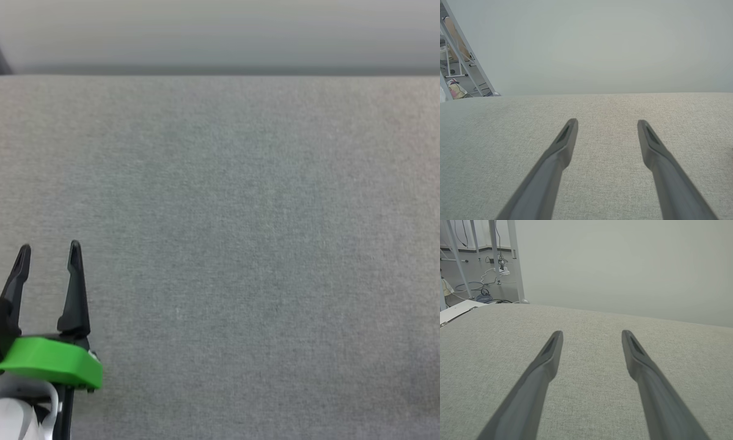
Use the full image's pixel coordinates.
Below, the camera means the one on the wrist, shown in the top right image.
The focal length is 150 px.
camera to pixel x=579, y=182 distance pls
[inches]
8.4 in
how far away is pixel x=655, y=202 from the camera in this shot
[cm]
17.7 cm
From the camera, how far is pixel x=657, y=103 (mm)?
347 mm
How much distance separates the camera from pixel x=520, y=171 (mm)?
248 mm
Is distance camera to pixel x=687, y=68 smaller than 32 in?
yes
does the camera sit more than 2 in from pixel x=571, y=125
yes
